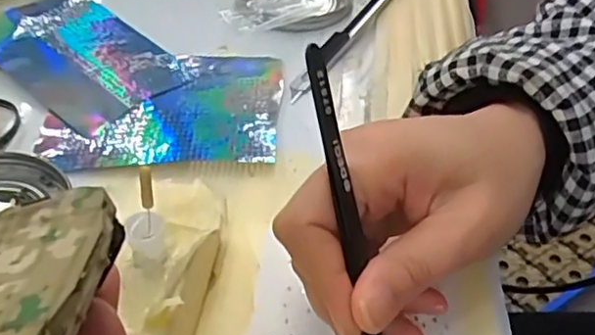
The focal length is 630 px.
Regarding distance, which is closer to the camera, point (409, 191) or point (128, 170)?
point (409, 191)

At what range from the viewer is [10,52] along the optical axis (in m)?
0.380

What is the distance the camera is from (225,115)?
34.8 cm

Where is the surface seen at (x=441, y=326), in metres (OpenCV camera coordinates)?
(0.059, 0.065, 0.246)

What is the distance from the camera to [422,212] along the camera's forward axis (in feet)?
0.728

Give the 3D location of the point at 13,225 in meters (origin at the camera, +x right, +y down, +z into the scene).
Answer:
(-0.059, 0.013, 0.136)

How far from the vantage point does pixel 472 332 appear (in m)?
0.246

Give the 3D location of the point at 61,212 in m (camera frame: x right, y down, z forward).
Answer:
(-0.048, 0.010, 0.133)

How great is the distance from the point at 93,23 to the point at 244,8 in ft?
0.301

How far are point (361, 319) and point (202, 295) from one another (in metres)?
0.094

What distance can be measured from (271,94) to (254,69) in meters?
0.031

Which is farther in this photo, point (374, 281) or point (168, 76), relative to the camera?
point (168, 76)

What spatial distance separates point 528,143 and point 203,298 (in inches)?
5.82

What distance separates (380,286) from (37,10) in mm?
316

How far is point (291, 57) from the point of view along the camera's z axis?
39.9cm

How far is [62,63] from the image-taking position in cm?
37.1

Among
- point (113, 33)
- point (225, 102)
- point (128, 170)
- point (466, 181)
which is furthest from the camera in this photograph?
point (113, 33)

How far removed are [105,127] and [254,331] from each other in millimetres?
151

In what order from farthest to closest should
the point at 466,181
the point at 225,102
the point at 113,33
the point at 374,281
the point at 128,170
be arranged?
the point at 113,33, the point at 225,102, the point at 128,170, the point at 466,181, the point at 374,281

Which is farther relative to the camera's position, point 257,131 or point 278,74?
point 278,74

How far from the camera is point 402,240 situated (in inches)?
8.42

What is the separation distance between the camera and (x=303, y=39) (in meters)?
0.413

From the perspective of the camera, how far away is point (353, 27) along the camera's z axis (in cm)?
40.8
